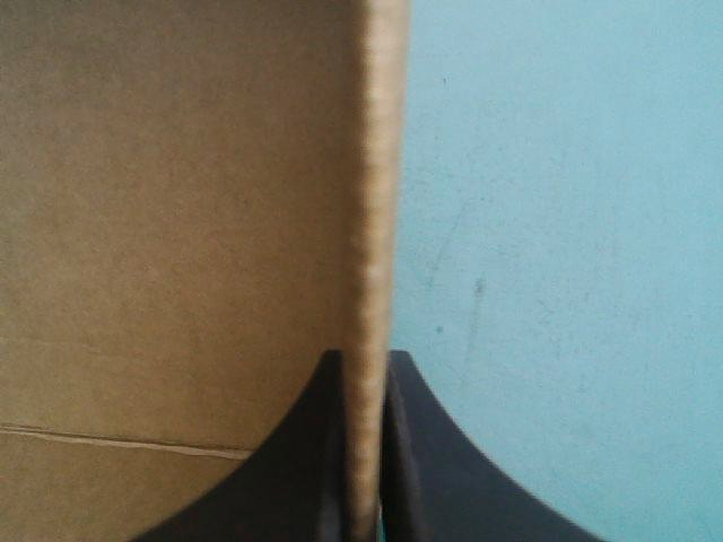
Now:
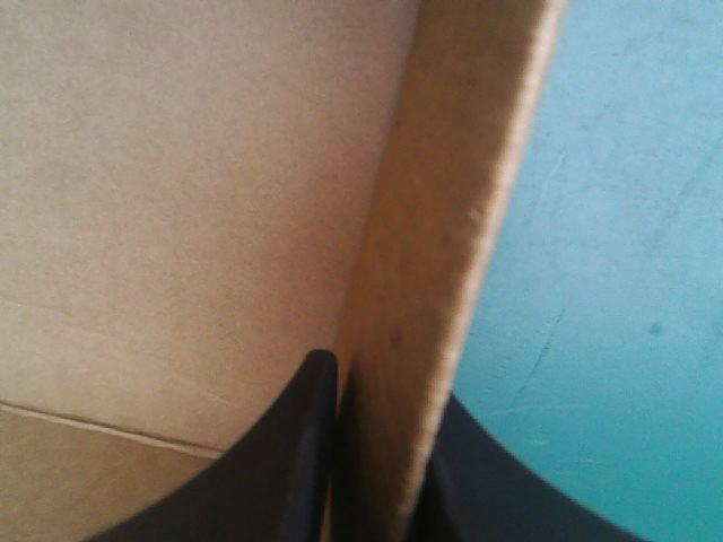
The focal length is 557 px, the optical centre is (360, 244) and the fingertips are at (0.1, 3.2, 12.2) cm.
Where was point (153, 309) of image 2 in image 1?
[166, 328]
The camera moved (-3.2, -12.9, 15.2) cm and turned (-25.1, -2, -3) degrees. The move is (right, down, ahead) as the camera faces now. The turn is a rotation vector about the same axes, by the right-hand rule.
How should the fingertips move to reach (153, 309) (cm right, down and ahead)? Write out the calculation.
Match in image 1: (166, 328)
Lens distortion: small
With the camera's turn undone = (166, 328) rotated by (25.1, 2, 3) degrees = (184, 69)
Disparity in y = 69 − 309 = -240 px
Pixels from centre = 69 − 244 = -175 px
Depth = (focal length × move down − pixels from centre × move ahead) / disparity = (557 × (-12.9) − (-175) × 15.2) / (-240) = (-7185.3 − (-2660)) / (-240) = -4525.3 / (-240) = 18.9 cm
Right of the camera = (x − centre x) × depth / focal length = (153 − 360) × 18.9 / 557 = -7.0 cm
Down from the camera = (y − centre y) × depth / focal length = (309 − 244) × 18.9 / 557 = 2.2 cm
From the fingertips = (right, down, depth) − fingertips = (-7.0, 2.2, 18.9) − (0.1, 3.2, 12.2) = (-7.1, -1.0, 6.7) cm
Between the fingers? no
